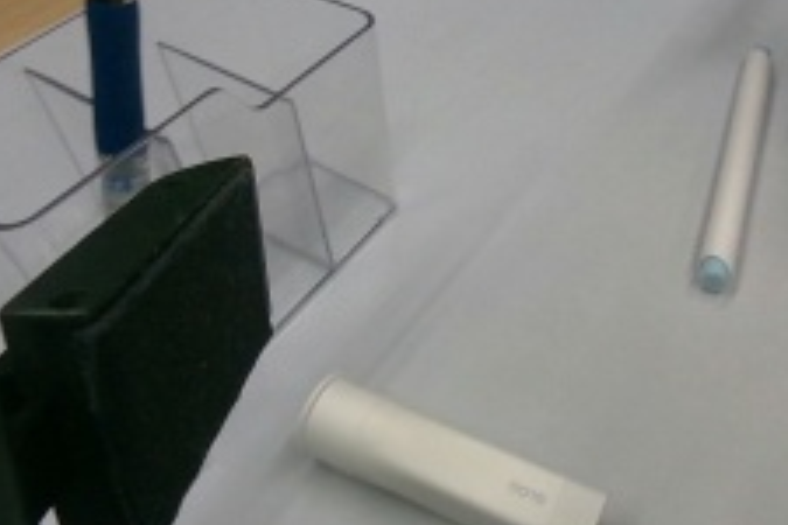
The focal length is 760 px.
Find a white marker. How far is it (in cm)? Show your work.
Position in the image: (520, 505)
Edges: (434, 509), (466, 439)
Span in pixels = √((466 - 434)² + (509 - 439)²) = 77 px
True span ≈ 2.2 cm
Distance from the camera = focal length · true span / span in pixels = 760 · 2.2 / 77 = 21.7 cm
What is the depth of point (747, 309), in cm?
27.4
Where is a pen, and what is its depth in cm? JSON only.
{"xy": [110, 15], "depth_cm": 16.6}
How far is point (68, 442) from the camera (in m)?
0.07
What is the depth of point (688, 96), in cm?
35.3
